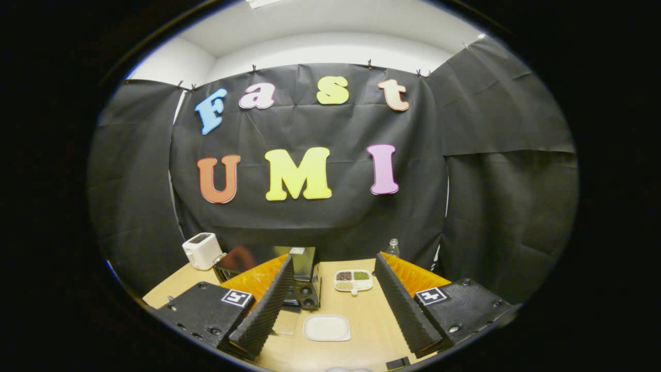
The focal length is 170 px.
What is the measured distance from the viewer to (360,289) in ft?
1.766

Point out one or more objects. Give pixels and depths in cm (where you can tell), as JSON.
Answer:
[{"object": "divided dish", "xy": [353, 280], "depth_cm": 59.5}, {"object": "empty white plate", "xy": [327, 327]}, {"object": "oven", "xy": [303, 265], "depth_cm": 47.6}]

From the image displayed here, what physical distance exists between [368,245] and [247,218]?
0.716 m

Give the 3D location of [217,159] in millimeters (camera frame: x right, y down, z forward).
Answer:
(-682, -203, 794)

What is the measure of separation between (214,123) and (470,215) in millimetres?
1637

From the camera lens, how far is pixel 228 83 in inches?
28.91

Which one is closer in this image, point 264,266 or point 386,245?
point 264,266

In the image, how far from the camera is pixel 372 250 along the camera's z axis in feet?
2.894

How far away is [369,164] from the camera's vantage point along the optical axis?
870 mm

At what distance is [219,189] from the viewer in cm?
80.9

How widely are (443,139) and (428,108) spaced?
0.267m

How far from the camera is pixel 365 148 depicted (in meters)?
0.876

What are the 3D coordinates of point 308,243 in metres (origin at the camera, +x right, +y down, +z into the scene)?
(-0.128, 0.338, 0.856)

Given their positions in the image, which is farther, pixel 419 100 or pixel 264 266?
pixel 419 100

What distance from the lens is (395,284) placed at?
0.286 ft

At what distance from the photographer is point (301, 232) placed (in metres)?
0.852

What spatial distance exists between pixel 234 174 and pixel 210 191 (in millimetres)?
216
